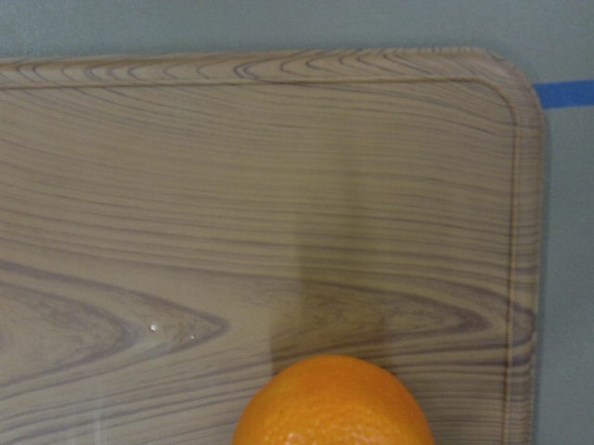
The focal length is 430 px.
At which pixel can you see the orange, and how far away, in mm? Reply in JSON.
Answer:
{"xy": [334, 403], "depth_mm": 134}

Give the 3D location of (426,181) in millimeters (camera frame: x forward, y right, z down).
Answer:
(165, 49, -17)

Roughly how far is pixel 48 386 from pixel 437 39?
21.2 cm

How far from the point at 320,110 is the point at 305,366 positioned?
9.5cm

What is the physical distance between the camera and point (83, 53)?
0.18 meters

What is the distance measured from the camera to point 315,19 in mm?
172

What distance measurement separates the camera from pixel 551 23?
0.548 ft

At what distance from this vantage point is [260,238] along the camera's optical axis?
171 millimetres

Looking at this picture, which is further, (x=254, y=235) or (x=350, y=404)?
(x=254, y=235)

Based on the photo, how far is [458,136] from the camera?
0.16 metres

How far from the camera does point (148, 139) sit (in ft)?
0.56

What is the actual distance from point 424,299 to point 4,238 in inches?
6.76

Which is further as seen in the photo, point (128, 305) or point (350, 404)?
point (128, 305)

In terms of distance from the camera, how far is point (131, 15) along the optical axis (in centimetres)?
17.7

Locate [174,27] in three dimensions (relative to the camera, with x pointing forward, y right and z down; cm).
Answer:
(17.6, -5.0, -8.1)

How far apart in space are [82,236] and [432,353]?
14.8 cm

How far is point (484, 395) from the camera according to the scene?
0.557 ft
